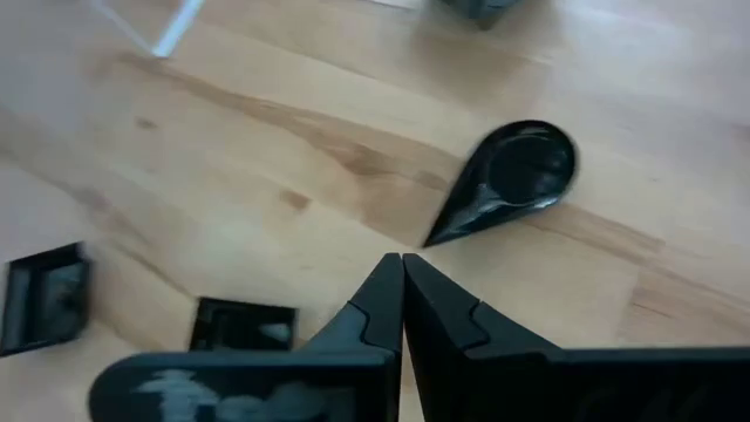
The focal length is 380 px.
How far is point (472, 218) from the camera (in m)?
0.187
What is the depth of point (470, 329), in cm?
6.4
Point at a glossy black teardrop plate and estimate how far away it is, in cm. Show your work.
Pixel: (517, 176)
Edges: (480, 142), (507, 221)
Span in pixels = √((507 - 480)² + (221 - 142)²) = 83 px
Actual span ≈ 4.5 cm
Depth = focal length · actual span / span in pixels = 380 · 4.5 / 83 = 20.6 cm
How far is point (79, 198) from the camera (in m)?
0.278
